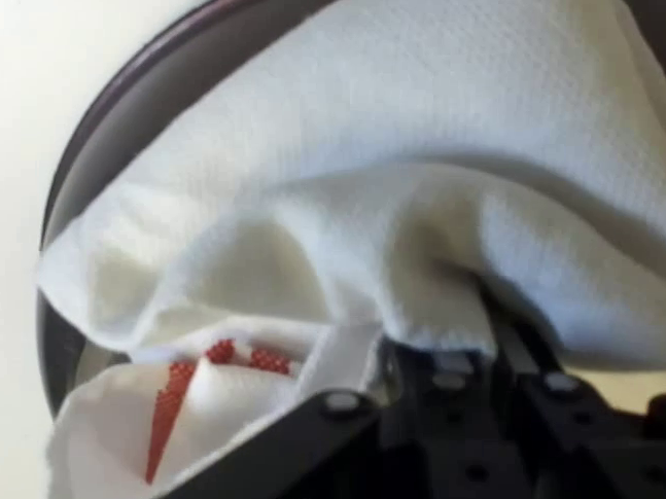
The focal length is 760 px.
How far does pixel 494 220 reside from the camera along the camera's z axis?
0.142m

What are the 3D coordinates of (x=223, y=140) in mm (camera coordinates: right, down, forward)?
(-24, -23, 163)

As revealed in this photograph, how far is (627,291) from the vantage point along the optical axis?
0.466ft

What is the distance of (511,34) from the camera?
139mm

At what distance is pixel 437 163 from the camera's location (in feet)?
0.482

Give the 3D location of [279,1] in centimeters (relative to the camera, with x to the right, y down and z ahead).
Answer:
(-1.5, -6.8, 20.9)

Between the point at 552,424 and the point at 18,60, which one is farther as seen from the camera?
the point at 18,60

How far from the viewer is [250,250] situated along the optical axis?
15.9 cm

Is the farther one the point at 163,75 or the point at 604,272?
the point at 163,75

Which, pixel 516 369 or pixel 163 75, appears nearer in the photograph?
pixel 516 369

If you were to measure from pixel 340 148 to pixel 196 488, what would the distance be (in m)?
0.078

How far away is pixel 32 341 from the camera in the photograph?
1.035 ft

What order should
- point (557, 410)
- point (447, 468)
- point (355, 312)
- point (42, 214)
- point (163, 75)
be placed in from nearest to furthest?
1. point (447, 468)
2. point (557, 410)
3. point (355, 312)
4. point (163, 75)
5. point (42, 214)

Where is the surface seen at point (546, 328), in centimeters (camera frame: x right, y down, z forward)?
(4.2, 1.6, 15.1)

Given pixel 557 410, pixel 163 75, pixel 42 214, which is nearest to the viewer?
pixel 557 410

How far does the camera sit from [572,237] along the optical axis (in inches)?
5.58

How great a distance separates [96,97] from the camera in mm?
246

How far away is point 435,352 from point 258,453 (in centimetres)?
4.9

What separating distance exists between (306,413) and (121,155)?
132 mm

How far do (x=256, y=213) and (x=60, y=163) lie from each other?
130 millimetres

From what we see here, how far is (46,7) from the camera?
23.2cm

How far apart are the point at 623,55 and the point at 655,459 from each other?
0.076 m

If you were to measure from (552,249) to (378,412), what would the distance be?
0.047 meters
